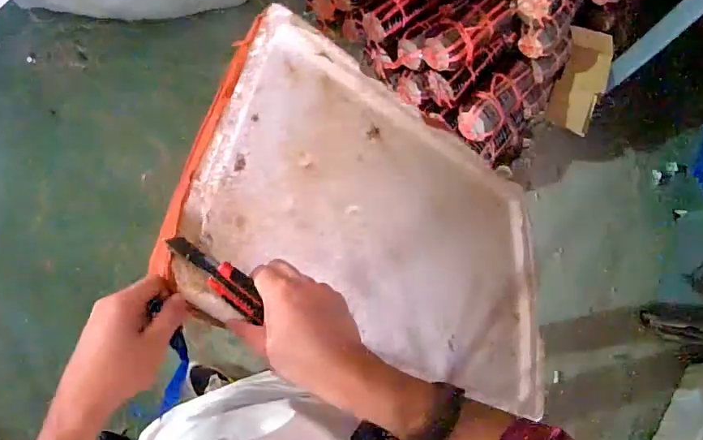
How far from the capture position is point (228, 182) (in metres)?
0.52

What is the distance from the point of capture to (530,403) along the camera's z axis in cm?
67.2

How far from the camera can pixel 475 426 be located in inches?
15.76

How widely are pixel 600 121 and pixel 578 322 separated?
2.909 feet

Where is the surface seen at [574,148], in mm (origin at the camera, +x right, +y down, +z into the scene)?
(994, -272, 2020)

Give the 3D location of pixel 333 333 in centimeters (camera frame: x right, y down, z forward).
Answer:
(-1.2, 9.4, 40.6)

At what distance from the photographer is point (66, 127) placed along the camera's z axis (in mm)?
1502

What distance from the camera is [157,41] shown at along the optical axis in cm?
166.8

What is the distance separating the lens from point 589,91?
1.92 metres

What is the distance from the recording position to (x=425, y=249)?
0.69 m

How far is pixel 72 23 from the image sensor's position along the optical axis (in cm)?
155.0

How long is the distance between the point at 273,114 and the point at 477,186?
0.39 meters

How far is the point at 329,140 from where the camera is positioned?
2.142 feet

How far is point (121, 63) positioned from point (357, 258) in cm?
144.1

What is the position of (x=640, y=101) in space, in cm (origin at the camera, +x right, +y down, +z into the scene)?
(137.9, -47.1, 199.0)

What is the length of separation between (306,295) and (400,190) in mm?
331
